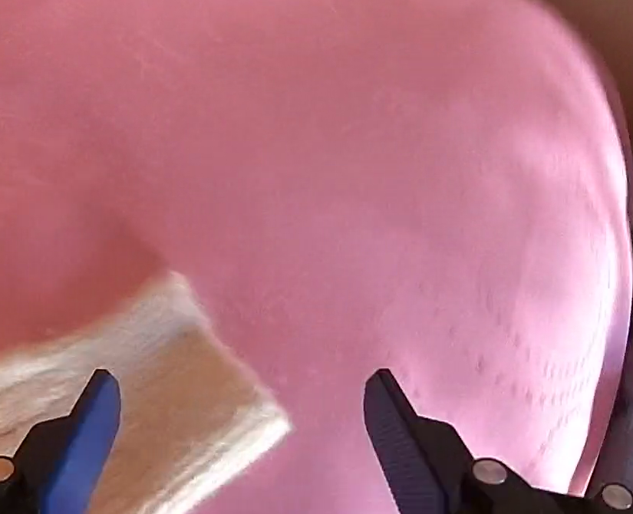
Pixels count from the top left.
Which is the closer of the two, point (284, 351) or point (425, 228)?
point (284, 351)
Which is the closer of the two, point (529, 197) or point (534, 418)?
point (534, 418)
Straight-line distance, point (529, 197) to point (186, 260) in cm? A rough figure will do. Spell it out.
eighteen centimetres
What's the distance to point (186, 260) from the camera position in cm? A rough figure will do. Spell it out.
twenty centimetres
Is the gap between the camera and point (225, 344) smaller than 10 centimetres? Reply YES or NO.
NO
What's the distance from my viewpoint to point (210, 245) in cm? A rough figure will do. Spell it out.
twenty centimetres
